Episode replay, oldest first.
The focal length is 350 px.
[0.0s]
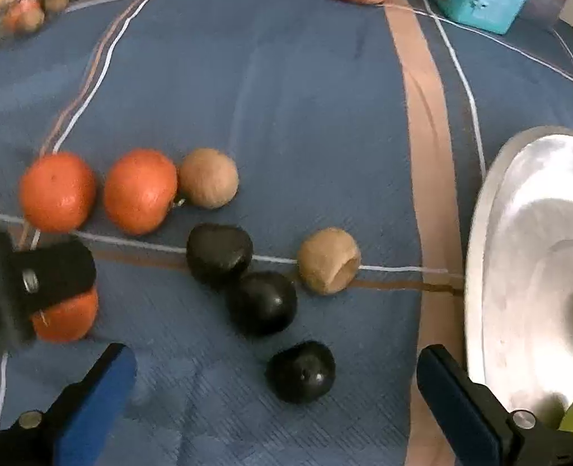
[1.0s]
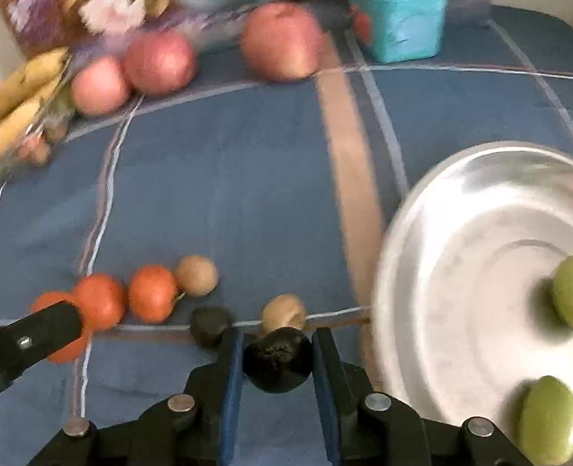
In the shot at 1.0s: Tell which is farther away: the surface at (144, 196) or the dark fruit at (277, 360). the surface at (144, 196)
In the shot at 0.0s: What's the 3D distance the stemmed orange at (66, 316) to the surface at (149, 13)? 21.8 centimeters
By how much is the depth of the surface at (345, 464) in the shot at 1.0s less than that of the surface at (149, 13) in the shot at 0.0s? 14.2 centimeters
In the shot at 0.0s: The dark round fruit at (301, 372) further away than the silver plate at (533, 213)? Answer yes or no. no
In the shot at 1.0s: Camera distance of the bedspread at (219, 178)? 24.5 centimeters
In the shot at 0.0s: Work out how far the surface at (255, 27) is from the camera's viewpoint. 19.5 centimeters
